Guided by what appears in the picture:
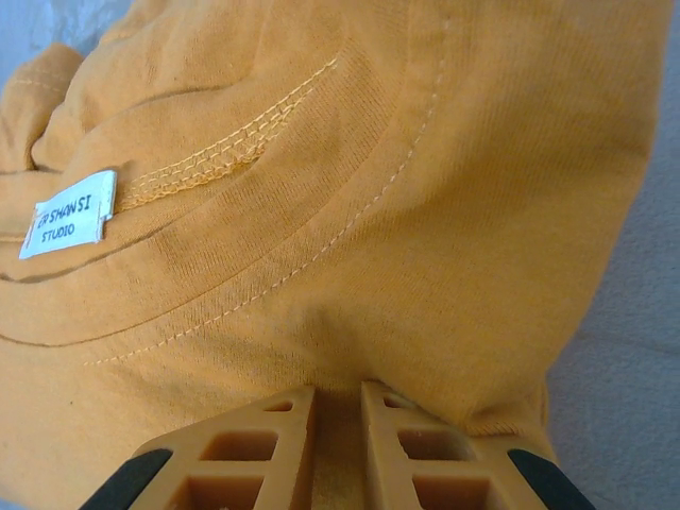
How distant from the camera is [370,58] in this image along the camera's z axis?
8.3cm

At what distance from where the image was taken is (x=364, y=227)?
8.2 cm

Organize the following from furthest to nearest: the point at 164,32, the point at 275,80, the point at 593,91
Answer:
the point at 164,32, the point at 275,80, the point at 593,91

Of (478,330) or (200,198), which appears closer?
(478,330)

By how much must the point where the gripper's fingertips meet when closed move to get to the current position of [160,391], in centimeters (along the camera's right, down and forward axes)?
(-4.6, 0.1, 1.2)

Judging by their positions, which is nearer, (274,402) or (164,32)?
(274,402)

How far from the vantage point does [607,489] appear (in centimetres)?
8.2

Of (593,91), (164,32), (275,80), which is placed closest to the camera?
(593,91)

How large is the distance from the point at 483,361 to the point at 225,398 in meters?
0.060

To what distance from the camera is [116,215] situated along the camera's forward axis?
111 mm

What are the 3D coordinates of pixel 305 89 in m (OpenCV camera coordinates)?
(-0.007, -0.035, 0.090)

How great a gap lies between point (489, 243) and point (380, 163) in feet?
0.084

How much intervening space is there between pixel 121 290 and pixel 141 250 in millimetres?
13

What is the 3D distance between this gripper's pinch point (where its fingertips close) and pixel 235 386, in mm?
25

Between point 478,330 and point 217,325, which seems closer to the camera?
point 478,330

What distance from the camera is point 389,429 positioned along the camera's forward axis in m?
0.070

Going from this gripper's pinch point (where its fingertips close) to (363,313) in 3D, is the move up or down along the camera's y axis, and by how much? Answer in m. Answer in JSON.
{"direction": "up", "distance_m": 0.022}

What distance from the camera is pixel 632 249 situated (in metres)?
0.077

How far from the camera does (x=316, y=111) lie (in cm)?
8.8

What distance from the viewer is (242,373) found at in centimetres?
9.6

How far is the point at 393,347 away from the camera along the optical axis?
80 mm

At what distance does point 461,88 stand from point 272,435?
0.224 feet

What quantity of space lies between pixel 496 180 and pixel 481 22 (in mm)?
27

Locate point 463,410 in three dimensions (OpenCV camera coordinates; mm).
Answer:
(22, 27, 72)

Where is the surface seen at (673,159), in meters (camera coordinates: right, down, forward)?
(0.060, -0.016, 0.074)

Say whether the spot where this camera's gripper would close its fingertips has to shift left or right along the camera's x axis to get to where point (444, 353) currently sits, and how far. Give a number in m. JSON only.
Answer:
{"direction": "right", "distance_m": 0.019}
